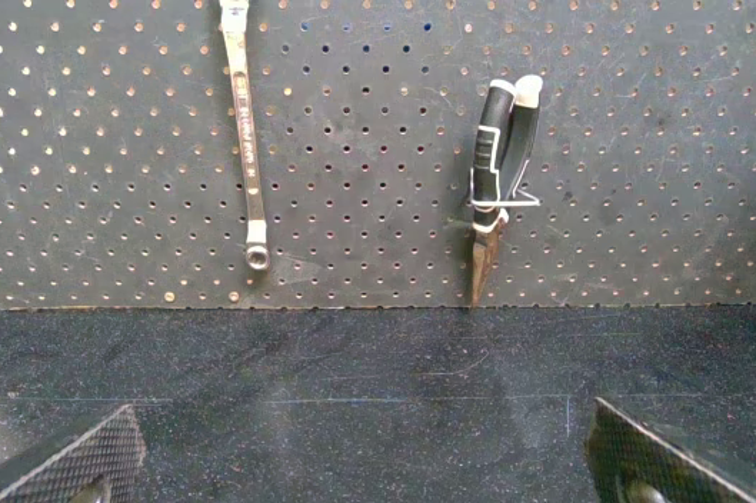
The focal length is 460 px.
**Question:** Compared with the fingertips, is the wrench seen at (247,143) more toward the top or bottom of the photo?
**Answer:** The wrench seen at (247,143) is closer to the top edge than the fingertips.

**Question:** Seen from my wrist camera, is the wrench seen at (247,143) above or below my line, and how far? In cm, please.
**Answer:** Move 0.4 cm up.

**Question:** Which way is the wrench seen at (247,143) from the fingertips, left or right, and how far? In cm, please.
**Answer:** It comes to 8.6 cm to the left.

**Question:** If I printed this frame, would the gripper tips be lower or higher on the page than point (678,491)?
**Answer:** In the frame, the gripper tips appear higher than point (678,491).

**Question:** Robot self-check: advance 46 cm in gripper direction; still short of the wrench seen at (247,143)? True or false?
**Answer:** false

